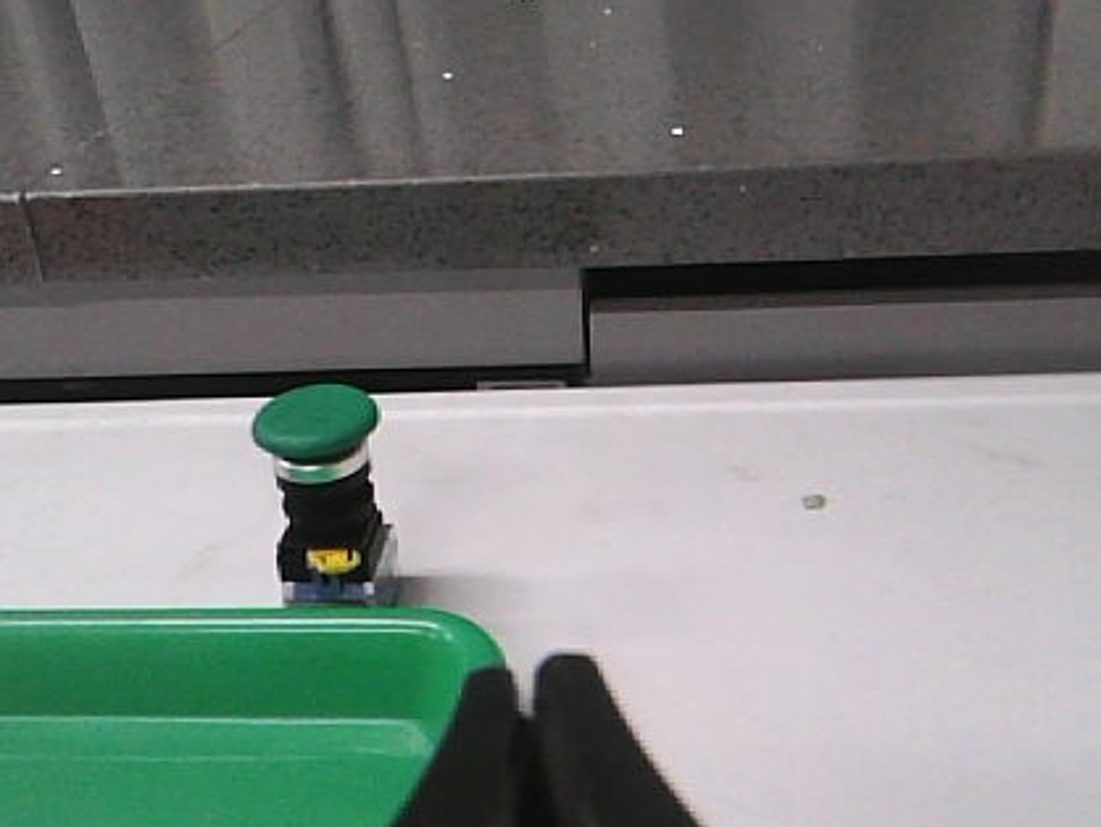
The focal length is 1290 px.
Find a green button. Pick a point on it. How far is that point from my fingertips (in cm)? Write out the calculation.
Where the fingertips would meet: pixel (551, 762), depth ~ 11.7 cm
Green button: pixel (320, 422), depth ~ 38.5 cm
Forward = object depth - fingertip depth = 38.5 - 11.7 = 26.8 cm
Right of the fingertips ~ -6.2 cm
Down from the fingertips ~ -2.7 cm
Distance = sqrt(forward**2 + right**2 + down**2) = sqrt(26.8**2 + (-6.2)**2 + (-2.7)**2) = 27.6 cm
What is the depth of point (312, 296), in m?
0.55
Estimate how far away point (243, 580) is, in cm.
45.0
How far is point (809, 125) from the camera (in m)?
0.54
